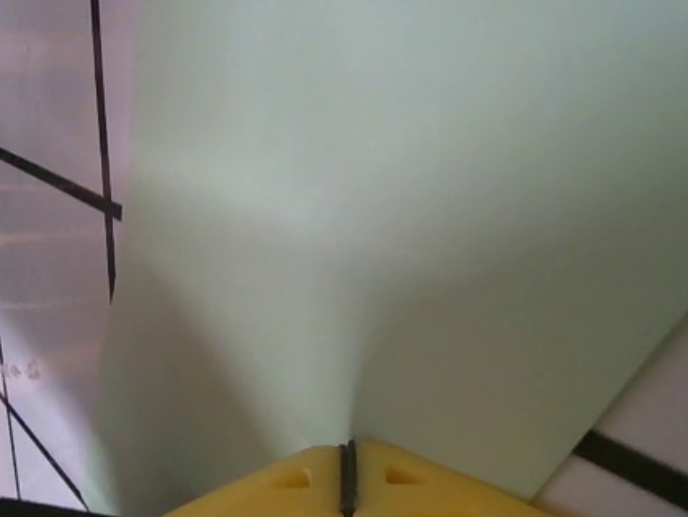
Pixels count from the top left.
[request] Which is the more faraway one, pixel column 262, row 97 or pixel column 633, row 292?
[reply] pixel column 262, row 97
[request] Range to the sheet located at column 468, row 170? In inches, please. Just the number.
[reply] 3
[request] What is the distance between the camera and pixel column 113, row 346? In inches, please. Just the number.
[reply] 6
